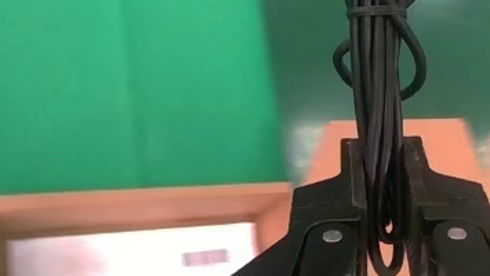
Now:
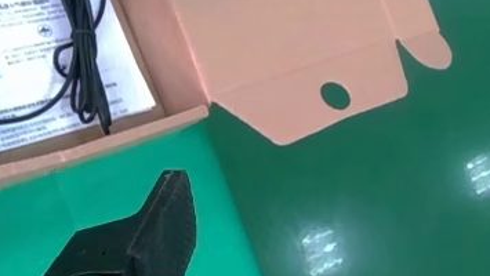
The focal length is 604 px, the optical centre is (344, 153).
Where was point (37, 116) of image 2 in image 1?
out of view
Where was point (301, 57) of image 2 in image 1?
out of view
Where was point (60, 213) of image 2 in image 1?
out of view
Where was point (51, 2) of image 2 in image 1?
out of view
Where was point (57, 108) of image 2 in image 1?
out of view
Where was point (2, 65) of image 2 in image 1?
out of view
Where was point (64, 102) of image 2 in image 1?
out of view
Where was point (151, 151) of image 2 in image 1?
out of view
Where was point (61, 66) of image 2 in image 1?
out of view
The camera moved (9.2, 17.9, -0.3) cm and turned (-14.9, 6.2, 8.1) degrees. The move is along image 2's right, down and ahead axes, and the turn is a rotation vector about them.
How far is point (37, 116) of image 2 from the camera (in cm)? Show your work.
Same point in image 1: out of view, so can't triangulate
Depth ≈ 35.8 cm
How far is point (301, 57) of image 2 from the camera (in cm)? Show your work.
Same point in image 1: out of view, so can't triangulate
Depth ≈ 42.2 cm
